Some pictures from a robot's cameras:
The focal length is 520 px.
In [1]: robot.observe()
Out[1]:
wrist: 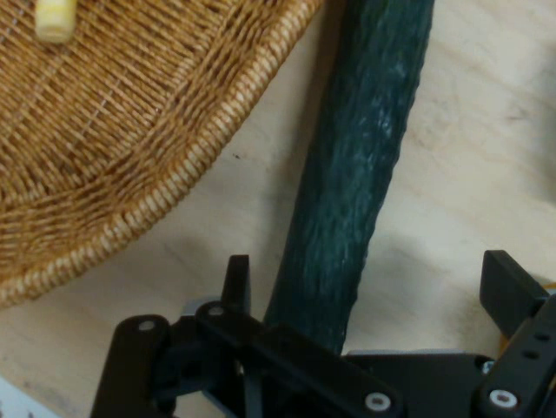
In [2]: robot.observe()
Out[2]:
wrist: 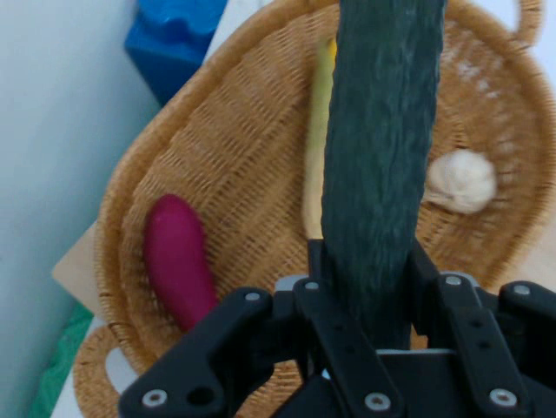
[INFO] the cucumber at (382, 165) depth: 15.3 centimeters
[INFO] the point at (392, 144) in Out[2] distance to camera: 15.1 centimeters
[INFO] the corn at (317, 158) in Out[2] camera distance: 39.8 centimeters
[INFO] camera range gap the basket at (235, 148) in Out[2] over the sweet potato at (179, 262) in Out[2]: 6.2 centimeters
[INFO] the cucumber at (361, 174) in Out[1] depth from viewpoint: 20.8 centimeters
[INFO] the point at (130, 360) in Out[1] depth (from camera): 11.4 centimeters
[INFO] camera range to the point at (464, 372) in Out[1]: 11.2 centimeters
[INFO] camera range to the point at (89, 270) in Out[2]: 43.3 centimeters
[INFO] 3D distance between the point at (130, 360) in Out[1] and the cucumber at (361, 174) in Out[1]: 12.3 centimeters
